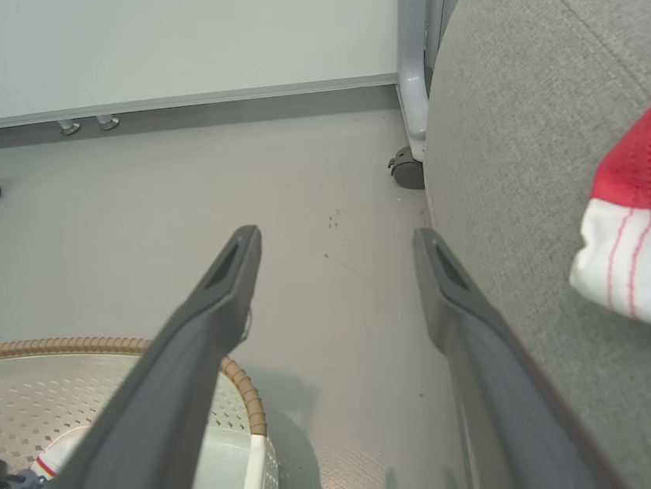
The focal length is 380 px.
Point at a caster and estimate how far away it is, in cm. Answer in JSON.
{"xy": [407, 169], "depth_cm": 56.3}
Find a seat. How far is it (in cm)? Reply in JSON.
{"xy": [525, 123], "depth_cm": 18.4}
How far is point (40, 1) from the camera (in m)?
0.567
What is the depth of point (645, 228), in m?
0.105
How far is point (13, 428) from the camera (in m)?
0.358
